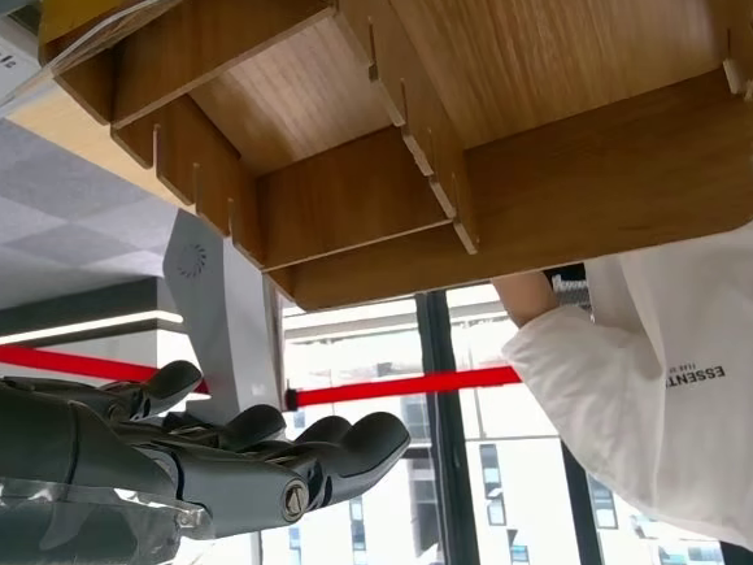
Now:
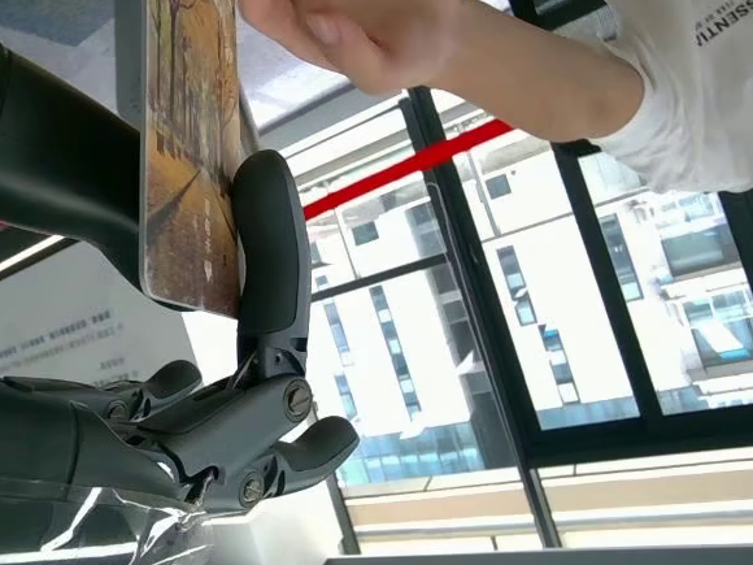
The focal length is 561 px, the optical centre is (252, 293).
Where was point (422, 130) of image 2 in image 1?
[431, 325]
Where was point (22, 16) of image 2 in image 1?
hidden
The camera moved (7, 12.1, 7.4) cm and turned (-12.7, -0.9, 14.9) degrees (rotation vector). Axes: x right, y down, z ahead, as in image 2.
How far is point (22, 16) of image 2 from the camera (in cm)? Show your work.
Same point in image 1: hidden, so can't triangulate
Depth by eye ≈ 177.3 cm
